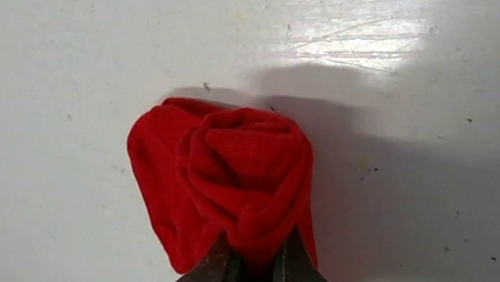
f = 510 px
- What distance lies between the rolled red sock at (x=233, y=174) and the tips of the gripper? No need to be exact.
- 2 cm
